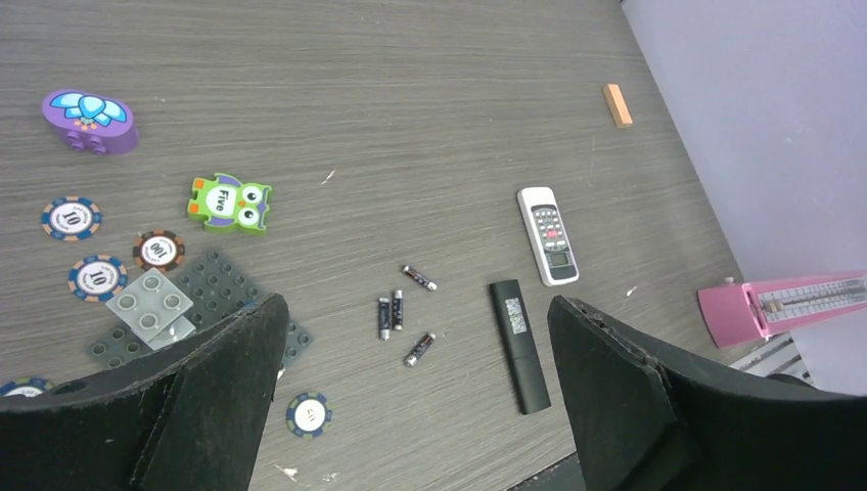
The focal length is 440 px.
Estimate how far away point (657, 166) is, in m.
0.75
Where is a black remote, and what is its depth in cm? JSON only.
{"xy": [510, 311], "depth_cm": 51.4}
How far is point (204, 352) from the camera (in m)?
0.09
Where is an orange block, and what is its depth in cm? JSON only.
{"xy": [615, 101], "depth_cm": 73.6}
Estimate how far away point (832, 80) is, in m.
0.65
